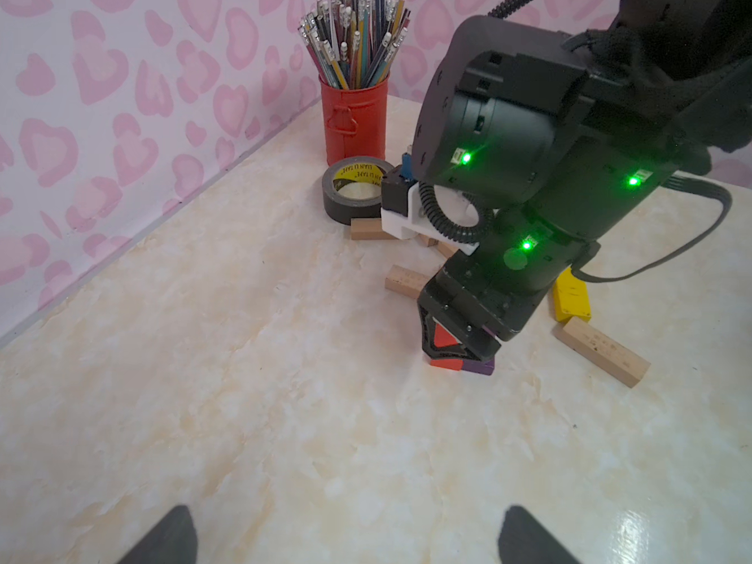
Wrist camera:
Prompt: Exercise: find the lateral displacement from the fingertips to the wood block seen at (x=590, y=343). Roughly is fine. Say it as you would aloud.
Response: Right twenty-four centimetres

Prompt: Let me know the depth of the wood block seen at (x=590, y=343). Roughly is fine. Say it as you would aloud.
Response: Thirty-seven centimetres

